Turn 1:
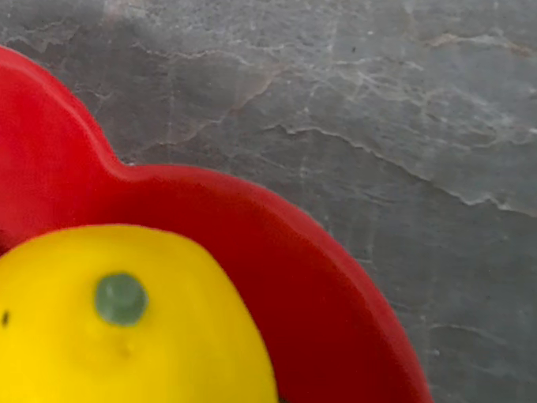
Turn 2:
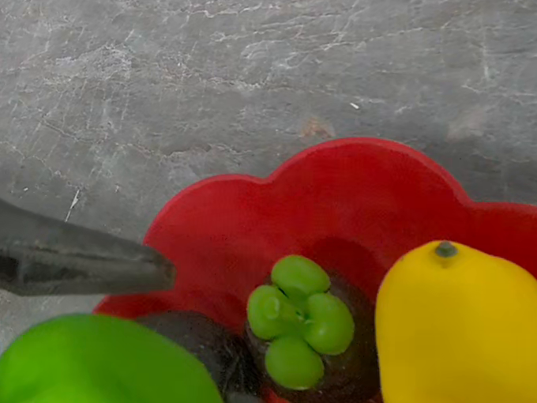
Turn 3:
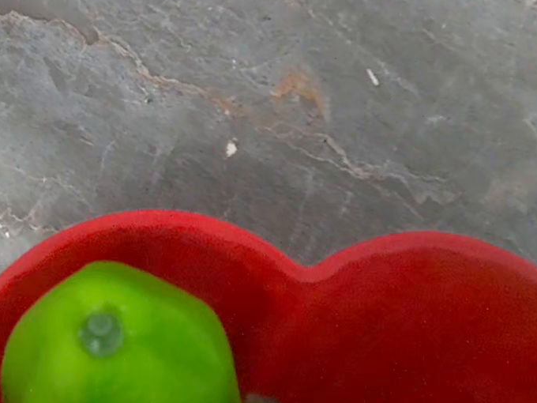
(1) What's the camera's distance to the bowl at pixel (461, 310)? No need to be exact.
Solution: 151 mm
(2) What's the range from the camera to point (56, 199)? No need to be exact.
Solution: 155 mm
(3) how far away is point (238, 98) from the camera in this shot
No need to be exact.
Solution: 176 mm
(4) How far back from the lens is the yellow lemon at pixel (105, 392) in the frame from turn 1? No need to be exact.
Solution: 63 mm
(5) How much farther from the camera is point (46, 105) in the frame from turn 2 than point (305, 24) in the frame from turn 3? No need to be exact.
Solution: 260 mm
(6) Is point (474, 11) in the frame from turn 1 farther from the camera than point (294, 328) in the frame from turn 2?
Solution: nope
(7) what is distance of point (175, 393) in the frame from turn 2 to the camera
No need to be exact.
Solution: 84 mm
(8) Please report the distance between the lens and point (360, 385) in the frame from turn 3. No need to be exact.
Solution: 159 mm
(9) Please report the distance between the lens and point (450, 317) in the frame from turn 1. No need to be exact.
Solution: 169 mm
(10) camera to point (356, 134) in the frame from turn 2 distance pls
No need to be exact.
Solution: 334 mm
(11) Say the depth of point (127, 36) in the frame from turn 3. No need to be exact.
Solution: 163 mm
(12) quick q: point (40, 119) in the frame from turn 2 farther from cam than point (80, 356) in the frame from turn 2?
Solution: yep
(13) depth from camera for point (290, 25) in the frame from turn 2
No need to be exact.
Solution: 378 mm
